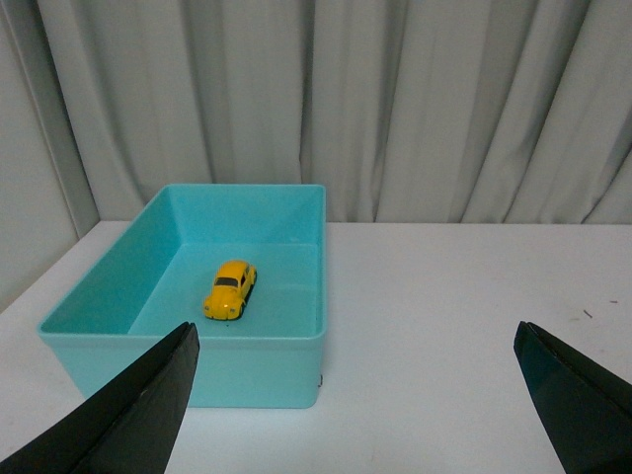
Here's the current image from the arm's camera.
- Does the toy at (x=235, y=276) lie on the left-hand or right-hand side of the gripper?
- Left
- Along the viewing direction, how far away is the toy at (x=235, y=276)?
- 0.469 meters
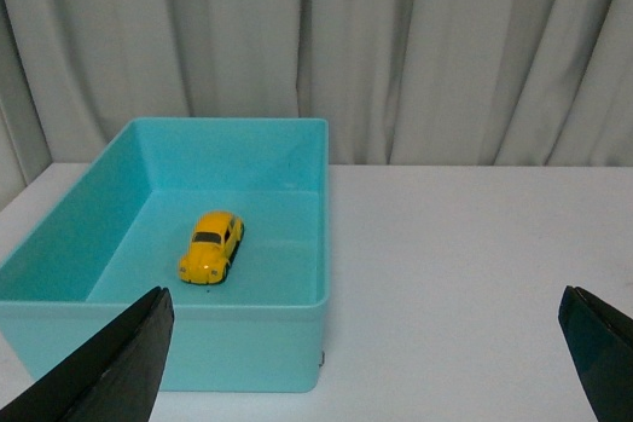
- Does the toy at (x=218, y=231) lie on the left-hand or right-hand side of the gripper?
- Left
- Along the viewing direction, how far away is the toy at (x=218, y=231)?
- 0.468 meters
